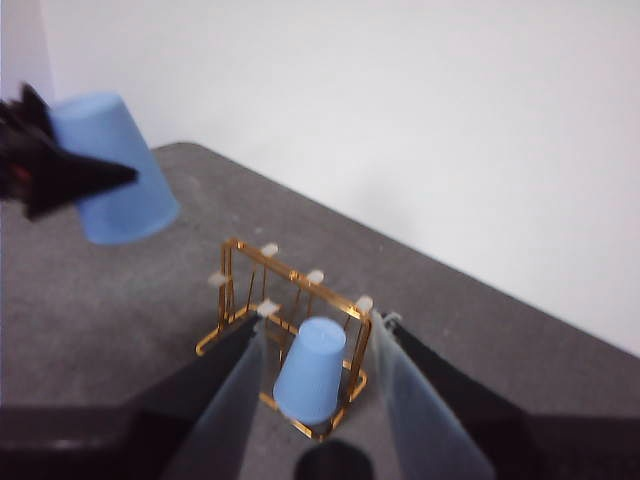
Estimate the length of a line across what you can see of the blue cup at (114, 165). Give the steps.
Real size: about 12.5 cm
Opposite edges: (92, 93), (138, 239)
Size in the image = sqrt((138 - 92)^2 + (239 - 93)^2) = 153 px
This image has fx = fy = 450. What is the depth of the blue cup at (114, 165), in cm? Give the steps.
Depth = focal length * real size / size in the image = 450 * 12.5 / 153 = 36.8 cm
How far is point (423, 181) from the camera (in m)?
0.89
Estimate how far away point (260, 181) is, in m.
1.08
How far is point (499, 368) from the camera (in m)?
0.72
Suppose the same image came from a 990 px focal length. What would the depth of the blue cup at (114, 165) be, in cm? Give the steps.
Depth = focal length * real size / size in the image = 990 * 12.5 / 153 = 80.9 cm
